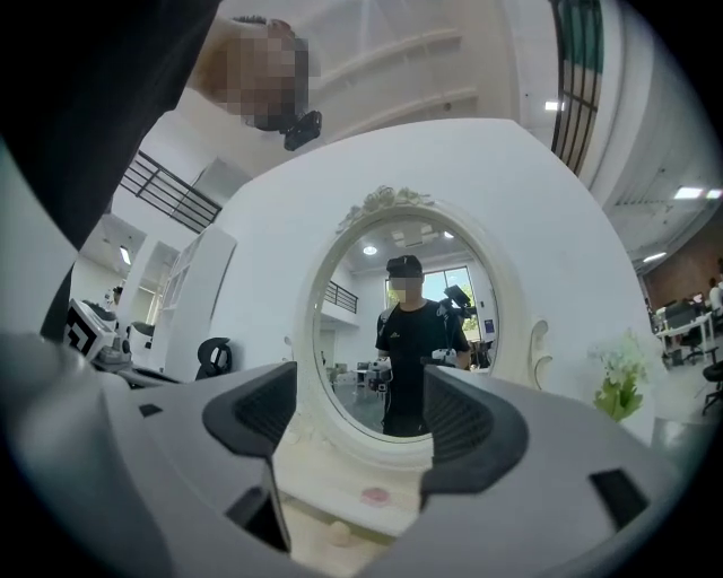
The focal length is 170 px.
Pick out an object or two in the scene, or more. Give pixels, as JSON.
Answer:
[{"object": "pale round knob", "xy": [339, 533]}]

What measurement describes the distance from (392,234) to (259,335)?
603 mm

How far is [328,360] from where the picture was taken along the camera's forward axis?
43.4 cm

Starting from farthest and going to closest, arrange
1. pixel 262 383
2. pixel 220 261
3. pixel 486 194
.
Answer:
pixel 220 261, pixel 486 194, pixel 262 383

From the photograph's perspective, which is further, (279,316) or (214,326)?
(214,326)

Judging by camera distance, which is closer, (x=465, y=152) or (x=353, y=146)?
(x=465, y=152)

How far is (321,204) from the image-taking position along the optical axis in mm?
713

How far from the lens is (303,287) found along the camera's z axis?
0.518m

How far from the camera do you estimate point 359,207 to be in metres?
0.523

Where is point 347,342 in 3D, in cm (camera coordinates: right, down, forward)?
(-3.7, 15.3, 44.0)

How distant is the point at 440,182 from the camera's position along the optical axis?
450 mm

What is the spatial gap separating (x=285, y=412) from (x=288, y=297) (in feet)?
1.792

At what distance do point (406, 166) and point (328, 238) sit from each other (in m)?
0.404

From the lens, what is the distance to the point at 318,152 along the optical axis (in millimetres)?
1160

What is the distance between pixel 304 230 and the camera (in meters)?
0.687

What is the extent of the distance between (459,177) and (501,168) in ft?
0.489

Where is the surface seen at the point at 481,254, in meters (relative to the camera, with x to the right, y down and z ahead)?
(0.255, -0.065, 0.314)

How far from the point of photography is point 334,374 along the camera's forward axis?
0.415m
